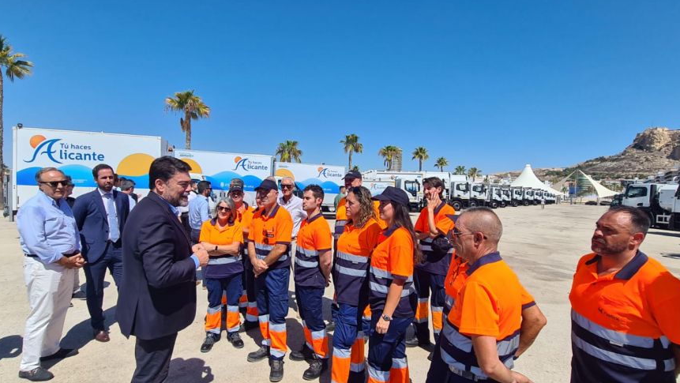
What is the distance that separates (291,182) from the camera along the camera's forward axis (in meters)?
4.75

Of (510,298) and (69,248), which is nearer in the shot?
(510,298)

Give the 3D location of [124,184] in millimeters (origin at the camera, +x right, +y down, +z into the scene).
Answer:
(-4071, -127, 5790)

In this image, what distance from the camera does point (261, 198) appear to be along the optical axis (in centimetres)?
358

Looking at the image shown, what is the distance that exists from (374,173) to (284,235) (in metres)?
23.5

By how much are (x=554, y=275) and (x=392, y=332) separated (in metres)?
7.12

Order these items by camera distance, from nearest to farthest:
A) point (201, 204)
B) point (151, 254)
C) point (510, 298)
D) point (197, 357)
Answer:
1. point (510, 298)
2. point (151, 254)
3. point (197, 357)
4. point (201, 204)

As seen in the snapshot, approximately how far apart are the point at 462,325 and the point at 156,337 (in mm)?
1967

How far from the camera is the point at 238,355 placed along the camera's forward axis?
3612 mm

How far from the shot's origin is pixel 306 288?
3.26 metres

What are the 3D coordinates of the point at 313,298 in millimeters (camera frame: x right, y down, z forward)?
(-288, 1107, 3255)

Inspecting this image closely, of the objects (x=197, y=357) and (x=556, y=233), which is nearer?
(x=197, y=357)

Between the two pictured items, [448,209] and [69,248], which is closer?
[69,248]

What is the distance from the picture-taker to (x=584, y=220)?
24.2 meters

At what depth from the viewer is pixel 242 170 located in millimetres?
15641

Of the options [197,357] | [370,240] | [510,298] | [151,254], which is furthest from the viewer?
[197,357]

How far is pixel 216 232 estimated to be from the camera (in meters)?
3.77

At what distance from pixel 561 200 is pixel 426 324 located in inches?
2945

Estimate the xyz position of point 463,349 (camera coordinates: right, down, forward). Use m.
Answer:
(0.65, 0.84, 1.70)

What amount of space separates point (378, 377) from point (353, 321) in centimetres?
45

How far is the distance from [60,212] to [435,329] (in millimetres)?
4360

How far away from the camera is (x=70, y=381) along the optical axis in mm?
2941

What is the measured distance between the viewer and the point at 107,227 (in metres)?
3.95
